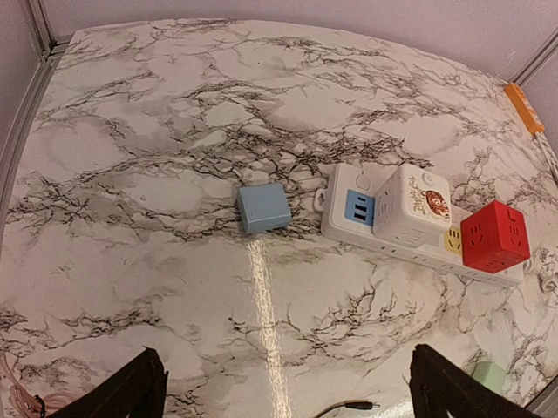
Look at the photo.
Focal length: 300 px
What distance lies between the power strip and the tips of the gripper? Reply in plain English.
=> Roughly 20.2cm.
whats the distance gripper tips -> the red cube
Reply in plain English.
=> About 27.2cm.
